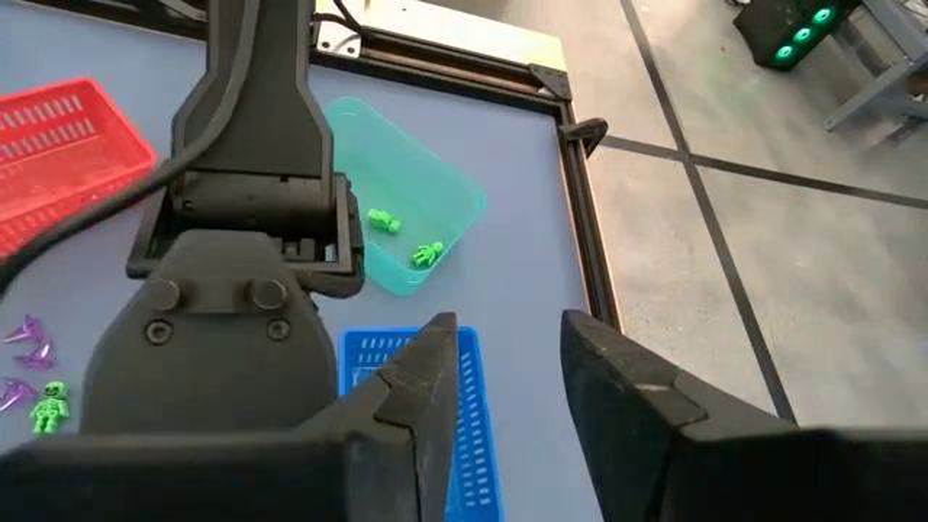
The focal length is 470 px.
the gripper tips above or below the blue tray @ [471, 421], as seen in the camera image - Above.
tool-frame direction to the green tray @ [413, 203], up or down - Down.
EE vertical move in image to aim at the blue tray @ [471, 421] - Down.
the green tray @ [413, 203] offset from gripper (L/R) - Left by 6 cm.
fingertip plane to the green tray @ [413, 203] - 41 cm.
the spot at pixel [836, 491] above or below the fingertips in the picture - Below.
